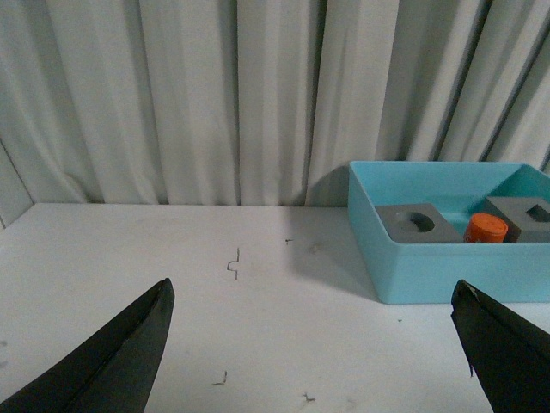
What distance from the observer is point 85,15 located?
0.455m

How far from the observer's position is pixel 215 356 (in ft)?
1.236

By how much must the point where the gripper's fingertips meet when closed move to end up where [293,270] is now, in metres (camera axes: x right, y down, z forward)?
(0.018, 0.064, 0.396)

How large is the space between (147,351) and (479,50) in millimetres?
597

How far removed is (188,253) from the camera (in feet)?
1.734

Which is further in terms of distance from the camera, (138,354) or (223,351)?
(223,351)

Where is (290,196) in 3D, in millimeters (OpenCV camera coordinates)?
(28, -28, 641)

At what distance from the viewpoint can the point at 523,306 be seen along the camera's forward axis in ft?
1.462

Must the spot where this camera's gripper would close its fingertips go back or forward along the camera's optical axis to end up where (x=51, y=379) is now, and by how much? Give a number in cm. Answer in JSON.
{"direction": "back", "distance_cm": 3.8}

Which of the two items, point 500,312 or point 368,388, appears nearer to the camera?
point 500,312

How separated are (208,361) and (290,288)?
14.6 cm

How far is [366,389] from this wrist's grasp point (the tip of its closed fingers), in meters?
0.304

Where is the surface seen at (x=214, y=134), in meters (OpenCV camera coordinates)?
(-0.099, -0.126, 0.562)

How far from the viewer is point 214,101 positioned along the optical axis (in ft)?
1.742

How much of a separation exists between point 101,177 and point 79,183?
6.4 cm

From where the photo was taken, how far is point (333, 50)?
0.481m

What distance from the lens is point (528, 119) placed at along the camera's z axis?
0.550 meters

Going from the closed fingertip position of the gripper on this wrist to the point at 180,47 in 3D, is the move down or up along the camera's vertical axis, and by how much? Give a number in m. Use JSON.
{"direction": "up", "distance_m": 0.252}

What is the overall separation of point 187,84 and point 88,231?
0.962 feet

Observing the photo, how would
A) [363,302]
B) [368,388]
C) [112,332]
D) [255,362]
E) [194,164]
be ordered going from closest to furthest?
[112,332], [368,388], [255,362], [363,302], [194,164]

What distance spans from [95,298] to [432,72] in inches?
22.76

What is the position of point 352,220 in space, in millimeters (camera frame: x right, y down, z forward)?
(130, 15, 575)

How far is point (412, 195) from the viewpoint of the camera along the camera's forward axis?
613mm

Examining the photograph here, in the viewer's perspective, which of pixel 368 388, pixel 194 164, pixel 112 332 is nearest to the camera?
pixel 112 332

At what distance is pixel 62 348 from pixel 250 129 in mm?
387

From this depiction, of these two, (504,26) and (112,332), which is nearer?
(112,332)

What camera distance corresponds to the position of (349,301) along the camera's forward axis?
17.67 inches
